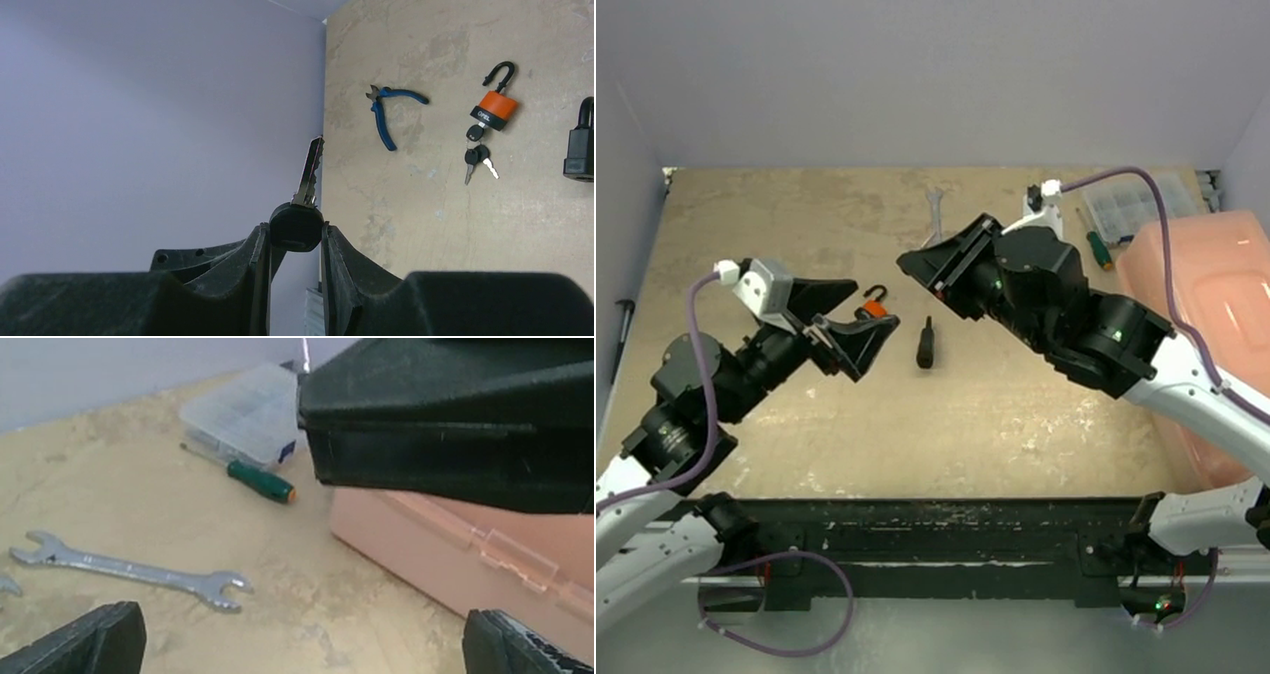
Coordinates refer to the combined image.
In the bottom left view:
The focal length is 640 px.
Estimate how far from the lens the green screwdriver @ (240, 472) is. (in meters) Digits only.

0.759

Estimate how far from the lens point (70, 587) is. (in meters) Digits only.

0.591

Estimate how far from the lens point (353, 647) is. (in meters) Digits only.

0.605

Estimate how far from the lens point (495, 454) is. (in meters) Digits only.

0.183

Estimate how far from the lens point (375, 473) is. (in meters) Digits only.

0.184

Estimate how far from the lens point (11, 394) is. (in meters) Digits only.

0.732

